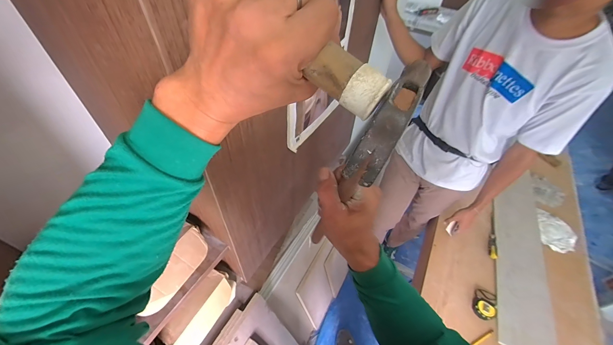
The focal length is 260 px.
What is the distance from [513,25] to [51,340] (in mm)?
1020

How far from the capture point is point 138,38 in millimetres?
291

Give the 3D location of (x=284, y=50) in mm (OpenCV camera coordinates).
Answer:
(-13, -76, 163)

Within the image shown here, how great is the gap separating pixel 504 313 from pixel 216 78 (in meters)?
1.270

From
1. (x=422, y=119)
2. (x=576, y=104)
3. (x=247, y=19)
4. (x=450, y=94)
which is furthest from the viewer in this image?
(x=422, y=119)

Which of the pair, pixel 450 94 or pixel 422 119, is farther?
pixel 422 119

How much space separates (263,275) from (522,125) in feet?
3.277

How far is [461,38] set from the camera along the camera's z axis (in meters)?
0.824

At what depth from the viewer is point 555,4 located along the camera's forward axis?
612 millimetres

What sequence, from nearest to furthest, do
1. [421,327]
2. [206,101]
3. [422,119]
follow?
[206,101] → [421,327] → [422,119]

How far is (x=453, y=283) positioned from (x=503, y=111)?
661mm

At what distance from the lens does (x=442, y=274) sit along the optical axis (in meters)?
1.038

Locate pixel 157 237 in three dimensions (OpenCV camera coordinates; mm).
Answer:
(-129, 57, 226)

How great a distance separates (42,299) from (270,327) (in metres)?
0.912

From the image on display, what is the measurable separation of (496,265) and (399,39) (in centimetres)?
98.9

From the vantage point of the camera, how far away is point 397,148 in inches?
45.00

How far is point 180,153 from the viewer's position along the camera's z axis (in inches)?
8.25

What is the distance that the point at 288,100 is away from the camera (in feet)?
0.714

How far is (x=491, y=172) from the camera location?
1133 mm

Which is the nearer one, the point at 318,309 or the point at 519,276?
the point at 519,276

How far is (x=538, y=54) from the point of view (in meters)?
0.696

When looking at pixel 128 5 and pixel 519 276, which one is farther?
pixel 519 276

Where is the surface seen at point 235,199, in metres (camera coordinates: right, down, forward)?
(-0.153, 0.058, 0.563)
